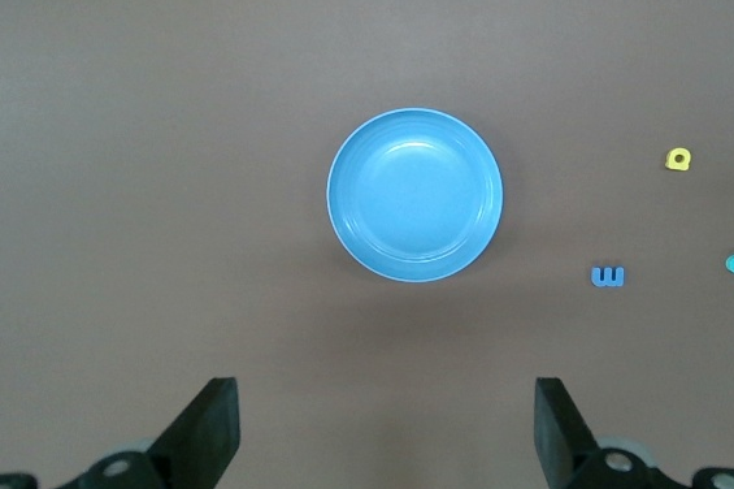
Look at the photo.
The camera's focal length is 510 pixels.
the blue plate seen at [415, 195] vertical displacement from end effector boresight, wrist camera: up 1.1 in
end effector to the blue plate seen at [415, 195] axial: 16.7 in
